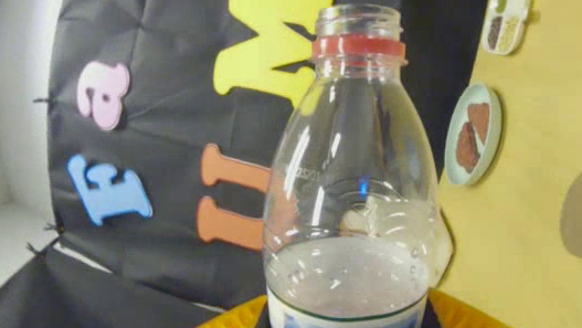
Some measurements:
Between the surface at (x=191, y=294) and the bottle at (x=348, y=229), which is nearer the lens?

the bottle at (x=348, y=229)

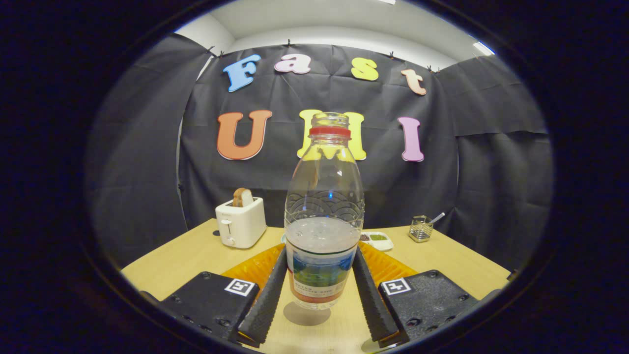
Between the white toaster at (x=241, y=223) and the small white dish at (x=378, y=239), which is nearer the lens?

the white toaster

